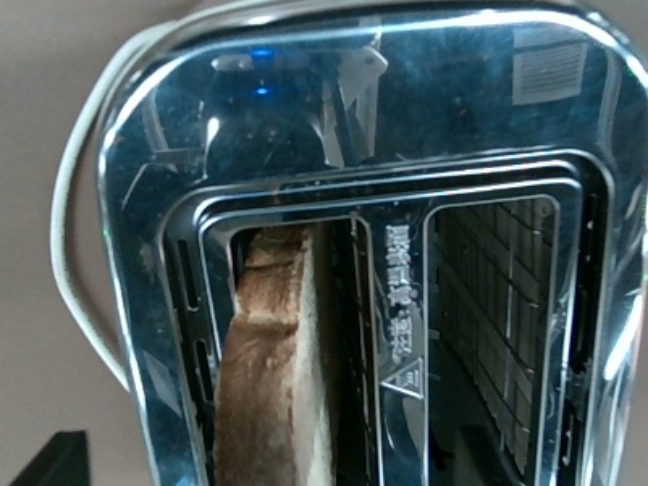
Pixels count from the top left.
Query: Is pulling the toaster at (462, 123) to the right in the photo a way to move it away from the bottom bread slice at (275, 389)? Format: JSON
Result: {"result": "yes"}
Query: If a person has spotted the bottom bread slice at (275, 389), is looking leftward in the picture the right advice for finding the toaster at (462, 123)? Format: JSON
Result: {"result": "no"}
Query: Reading the image from its top edge downward, does the toaster at (462, 123) come before the bottom bread slice at (275, 389)? Format: JSON
Result: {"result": "yes"}
